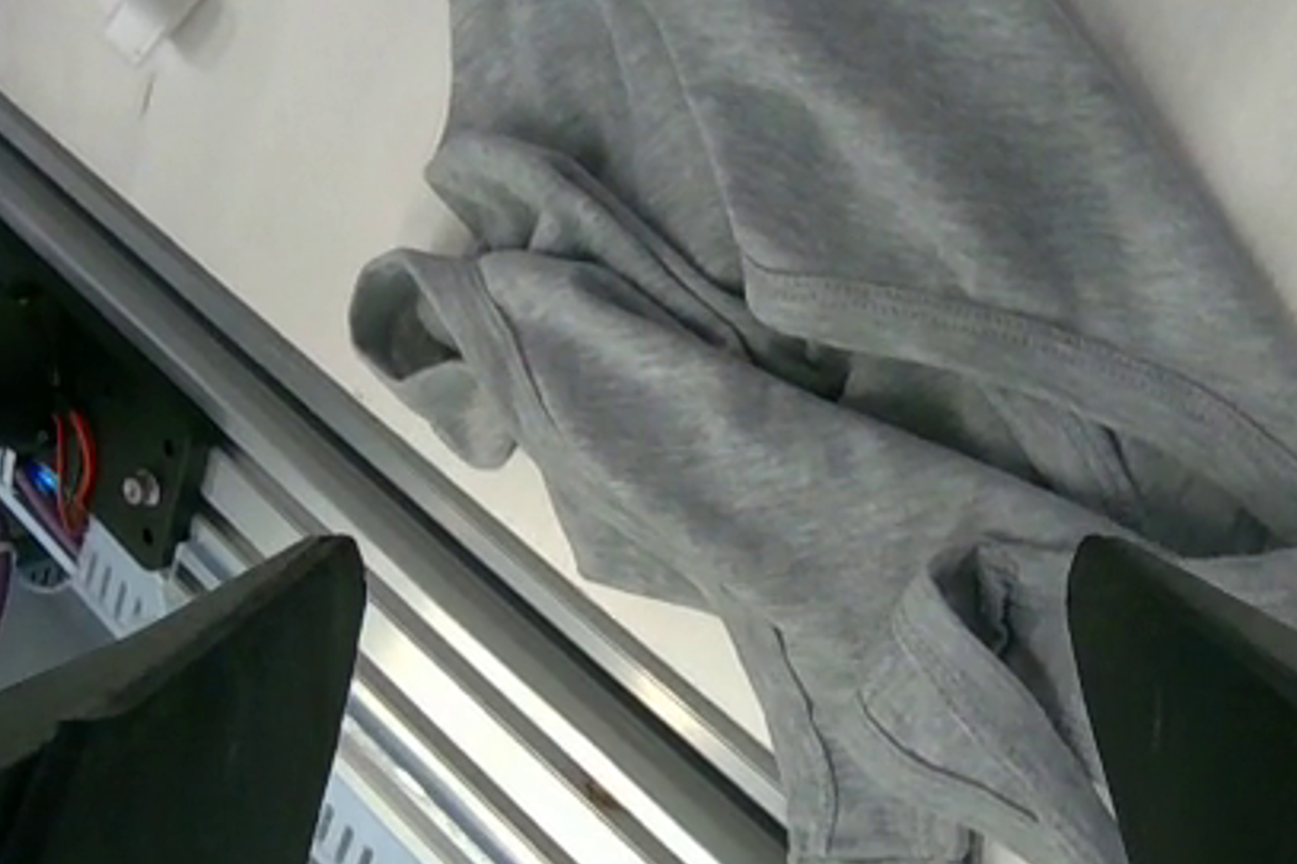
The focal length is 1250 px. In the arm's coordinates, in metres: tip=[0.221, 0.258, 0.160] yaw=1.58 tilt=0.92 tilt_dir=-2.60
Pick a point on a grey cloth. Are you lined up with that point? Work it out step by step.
Grey cloth: at (852, 310)
Spot straight below the gripper: (1081, 429)
Offset right in the image ≈ -0.043 m
Offset up in the image ≈ 0.025 m
Image right, in the arm's axes = (cos(yaw), sin(yaw)) = (cos(1.58), sin(1.58)) = (-0.009, 1.000)
Image up, in the arm's axes = (-sin(yaw), cos(yaw)) = (-1.000, -0.009)
Move = offset right × image right + offset up × image up = -0.043 × (-0.009, 1.000) + 0.025 × (-1.000, -0.009) = (-0.025, -0.043) m
Target = tip + move = (0.221, 0.258) + (-0.025, -0.043) = (0.196, 0.215) m
Distance to move = √((-0.025)² + (-0.043)²) = 0.050 m
Lined up (within 0.02 m)? 0.050 ≥ 0.02, so no
